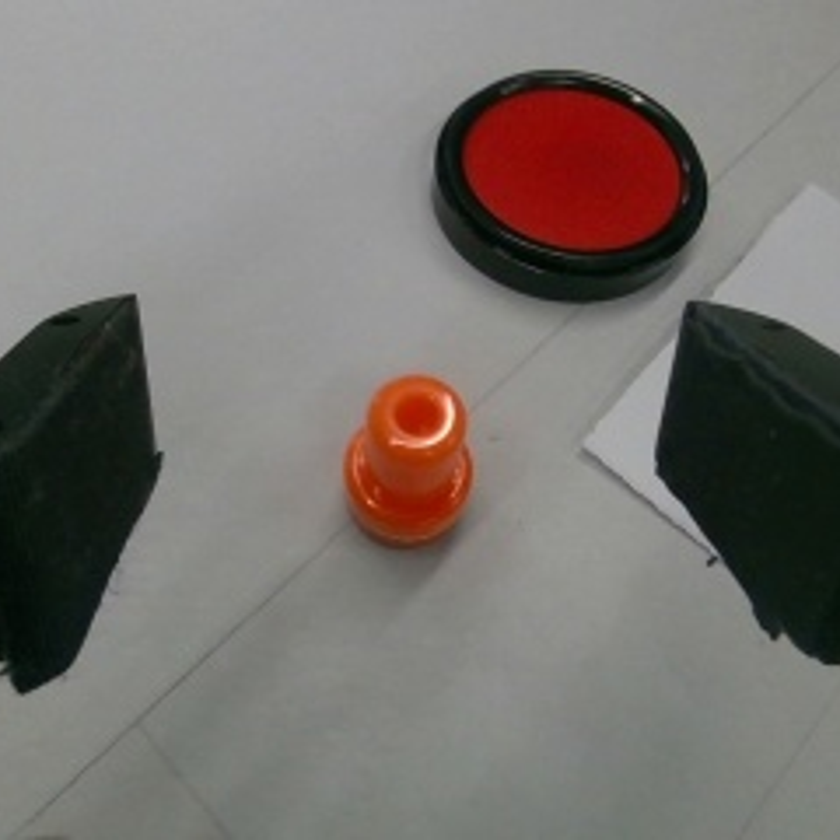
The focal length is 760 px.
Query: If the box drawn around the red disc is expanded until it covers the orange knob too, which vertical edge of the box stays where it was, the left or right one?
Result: right
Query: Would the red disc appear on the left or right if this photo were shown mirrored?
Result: left
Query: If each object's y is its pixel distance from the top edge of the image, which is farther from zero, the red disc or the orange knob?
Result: the orange knob
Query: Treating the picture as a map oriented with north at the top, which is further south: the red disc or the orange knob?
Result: the orange knob
